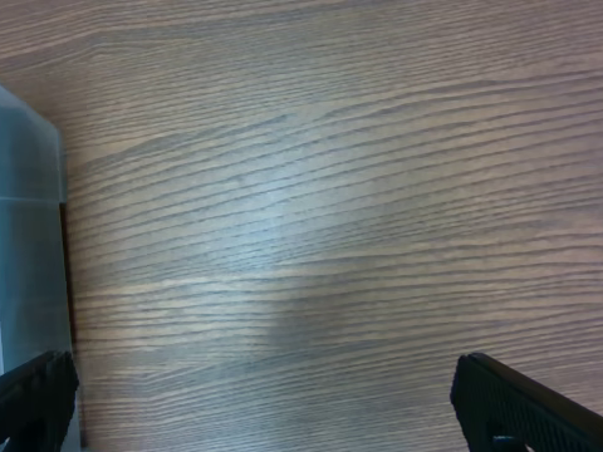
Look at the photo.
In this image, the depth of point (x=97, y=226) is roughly 330 mm.
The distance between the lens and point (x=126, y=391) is 324 mm.
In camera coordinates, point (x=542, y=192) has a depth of 339 mm.
